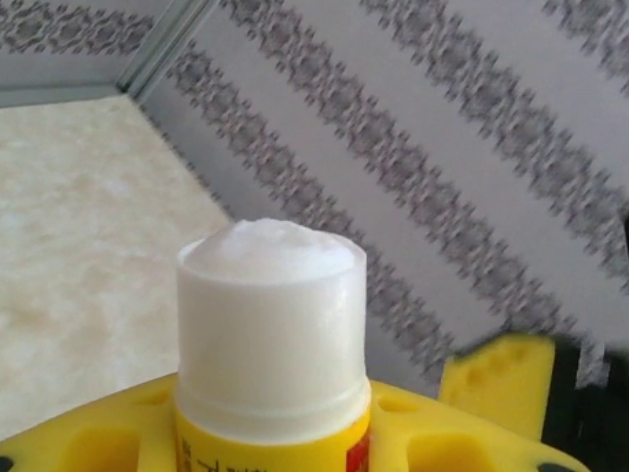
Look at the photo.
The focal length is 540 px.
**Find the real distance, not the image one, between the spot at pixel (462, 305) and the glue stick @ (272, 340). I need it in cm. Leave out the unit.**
69.3

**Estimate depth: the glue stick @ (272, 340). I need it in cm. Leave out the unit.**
5.7

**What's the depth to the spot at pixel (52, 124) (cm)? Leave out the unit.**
58.8

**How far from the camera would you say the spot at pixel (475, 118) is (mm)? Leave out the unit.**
647

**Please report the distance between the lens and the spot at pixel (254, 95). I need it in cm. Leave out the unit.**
73.6

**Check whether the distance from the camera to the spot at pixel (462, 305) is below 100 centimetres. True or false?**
True

